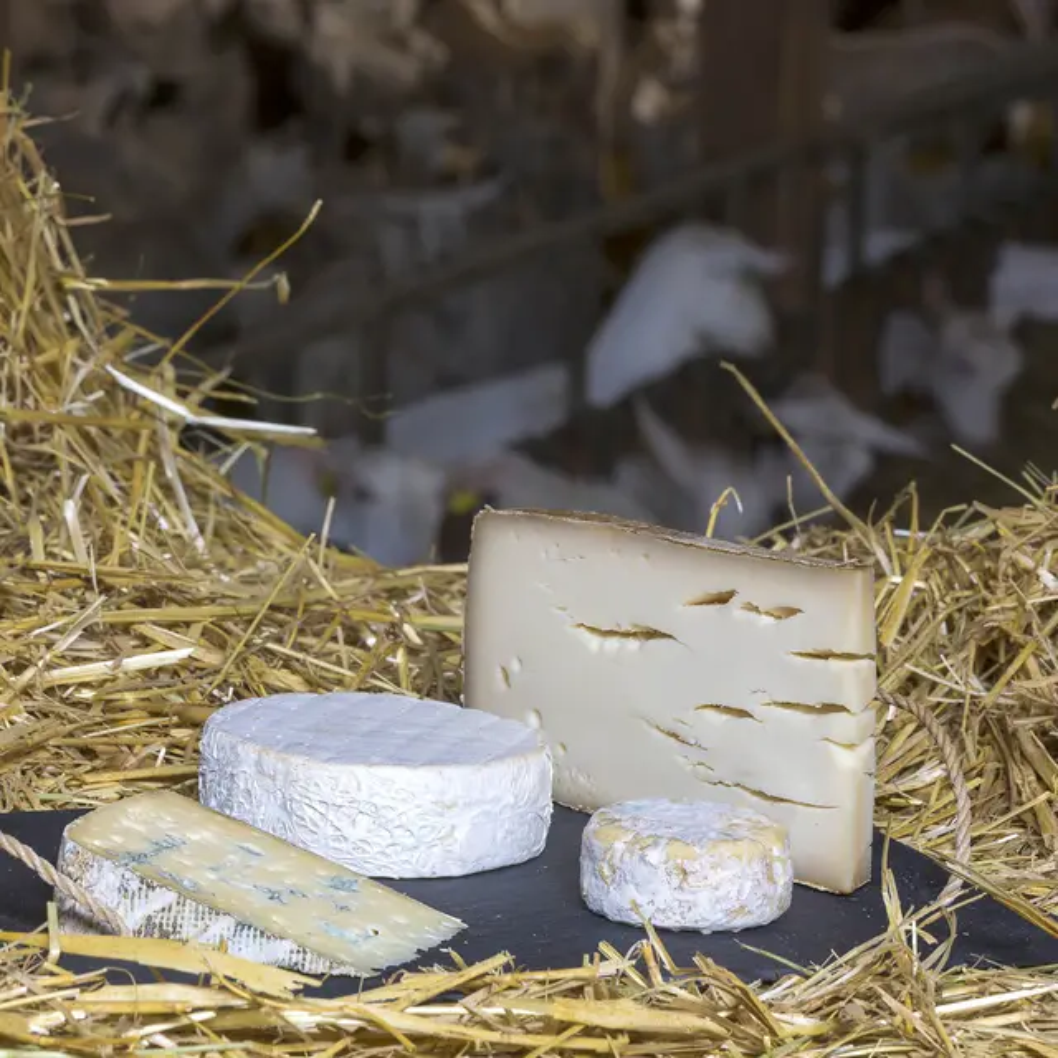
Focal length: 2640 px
Lengthwise, the cheese at (683, 673) comes in at around 16.6 centimeters.
Along its longest axis, the small round cheese at (381, 782) measures 12.6 centimeters.
The camera sees the small round cheese at (381, 782) at a depth of 93.1 centimeters.
The 3D distance between the small round cheese at (381, 782) and the wedge of cheese on slate at (235, 891) comes to 7.6 centimeters.
